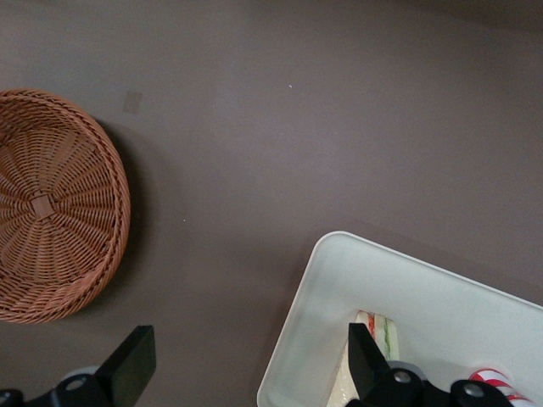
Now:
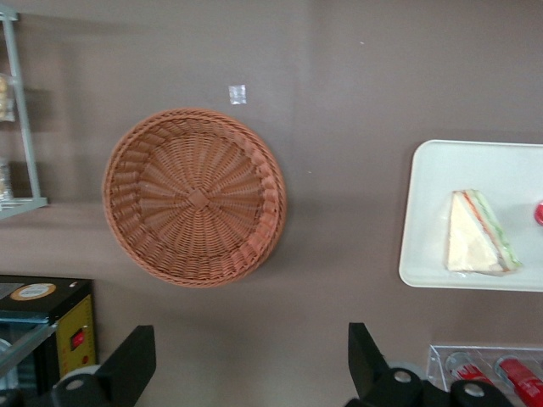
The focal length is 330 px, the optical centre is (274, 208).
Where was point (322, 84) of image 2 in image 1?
[230, 120]
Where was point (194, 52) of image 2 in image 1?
[101, 42]
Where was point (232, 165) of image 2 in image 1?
[94, 181]
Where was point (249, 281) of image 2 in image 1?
[73, 331]
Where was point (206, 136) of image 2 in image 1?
[78, 138]
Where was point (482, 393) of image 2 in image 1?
on the gripper
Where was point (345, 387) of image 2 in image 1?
out of view
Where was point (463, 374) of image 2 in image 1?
out of view
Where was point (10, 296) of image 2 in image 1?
out of view
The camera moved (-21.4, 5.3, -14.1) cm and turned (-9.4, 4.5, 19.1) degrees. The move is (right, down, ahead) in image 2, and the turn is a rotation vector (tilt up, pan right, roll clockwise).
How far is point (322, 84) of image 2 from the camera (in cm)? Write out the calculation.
Same point in image 1: (230, 120)
Lens distortion: small
With the camera's turn undone = (230, 120) rotated by (9.4, -4.5, -19.1) degrees = (163, 83)
Disparity in x = 163 − 322 = -159 px
Pixels from centre = 163 − 274 = -111 px
Depth = (focal length × move right − pixels from centre × move ahead) / disparity = (330 × (-21.4) − (-111) × (-14.1)) / (-159) = (-7062 − 1565.1) / (-159) = -8627.1 / (-159) = 54.3 cm
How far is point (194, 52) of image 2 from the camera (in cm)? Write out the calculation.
Same point in image 1: (101, 42)
Lens distortion: small
With the camera's turn undone = (101, 42) rotated by (9.4, -4.5, -19.1) degrees = (-13, 40)
Disparity in x = -13 − 194 = -207 px
Pixels from centre = -13 − 274 = -287 px
Depth = (focal length × move right − pixels from centre × move ahead) / disparity = (330 × (-21.4) − (-287) × (-14.1)) / (-207) = (-7062 − 4046.7) / (-207) = -11108.7 / (-207) = 53.7 cm
